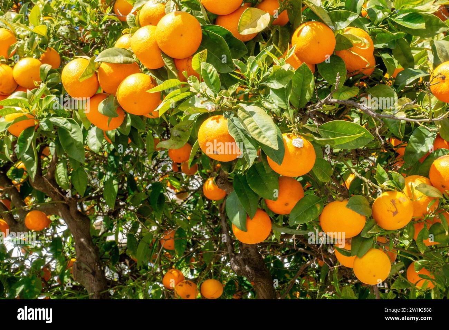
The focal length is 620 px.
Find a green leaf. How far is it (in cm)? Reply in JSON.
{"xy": [245, 195], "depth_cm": 117.7}
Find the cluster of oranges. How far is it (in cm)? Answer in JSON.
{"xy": [190, 286], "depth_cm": 155.8}
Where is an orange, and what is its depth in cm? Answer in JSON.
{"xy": [294, 156], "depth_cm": 104.0}
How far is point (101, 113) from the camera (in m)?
1.186
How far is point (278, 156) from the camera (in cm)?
102.5
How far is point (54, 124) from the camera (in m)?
1.265
